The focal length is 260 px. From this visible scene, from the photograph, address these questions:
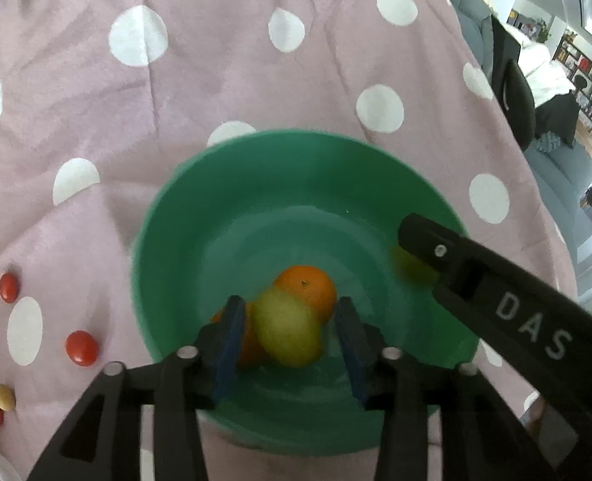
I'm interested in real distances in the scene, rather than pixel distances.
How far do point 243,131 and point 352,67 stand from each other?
0.576 ft

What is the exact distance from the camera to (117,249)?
16.2 centimetres

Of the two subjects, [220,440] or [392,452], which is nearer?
[392,452]

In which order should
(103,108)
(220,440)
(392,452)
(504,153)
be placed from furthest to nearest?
(504,153) → (103,108) → (220,440) → (392,452)

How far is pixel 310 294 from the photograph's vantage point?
15.4cm

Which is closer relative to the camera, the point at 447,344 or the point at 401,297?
the point at 447,344

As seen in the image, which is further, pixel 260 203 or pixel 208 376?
pixel 260 203

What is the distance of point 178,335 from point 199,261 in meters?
0.066

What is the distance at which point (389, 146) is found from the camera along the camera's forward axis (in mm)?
302

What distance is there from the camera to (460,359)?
112 millimetres

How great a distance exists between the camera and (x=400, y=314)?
0.187 m

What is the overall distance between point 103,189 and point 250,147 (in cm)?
14.9

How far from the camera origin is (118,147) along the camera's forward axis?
234 millimetres

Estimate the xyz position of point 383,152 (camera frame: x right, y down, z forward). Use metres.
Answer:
(0.068, -0.069, 0.187)

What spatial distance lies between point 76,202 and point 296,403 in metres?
0.259

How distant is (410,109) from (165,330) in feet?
1.180

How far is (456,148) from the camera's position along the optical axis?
28.9 cm

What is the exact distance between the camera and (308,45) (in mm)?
287

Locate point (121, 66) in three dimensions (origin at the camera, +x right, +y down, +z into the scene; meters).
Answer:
(-0.180, -0.180, 0.177)

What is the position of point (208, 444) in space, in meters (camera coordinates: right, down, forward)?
(-0.050, 0.117, 0.108)

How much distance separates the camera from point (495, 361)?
8.04 inches

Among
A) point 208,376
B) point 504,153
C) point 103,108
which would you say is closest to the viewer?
point 208,376

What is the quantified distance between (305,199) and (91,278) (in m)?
0.204
